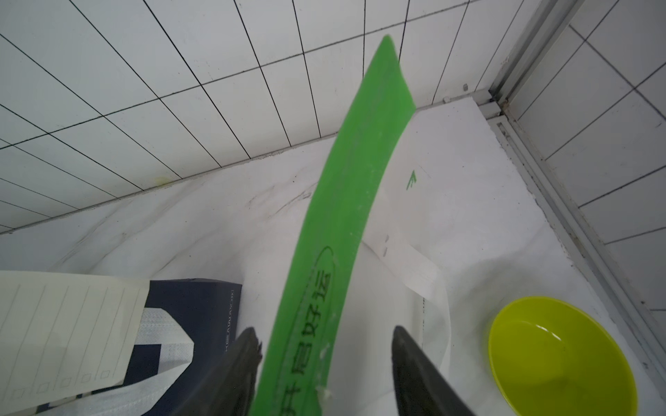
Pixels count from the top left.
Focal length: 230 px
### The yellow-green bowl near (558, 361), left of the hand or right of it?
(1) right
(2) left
1

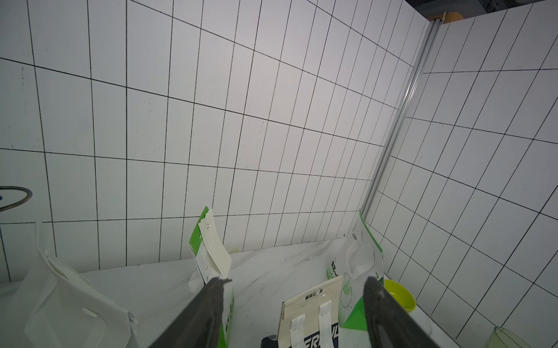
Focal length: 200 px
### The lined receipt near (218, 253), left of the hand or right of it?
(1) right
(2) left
2

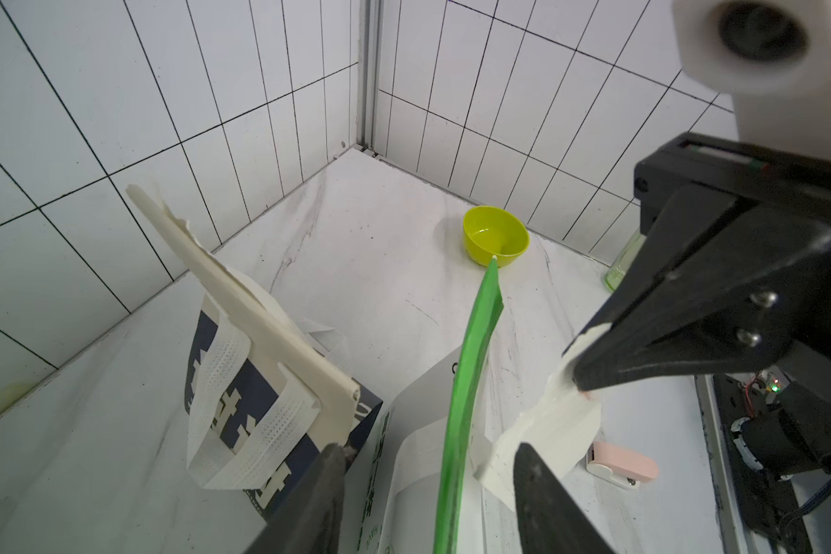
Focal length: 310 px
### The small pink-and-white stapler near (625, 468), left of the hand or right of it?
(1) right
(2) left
1

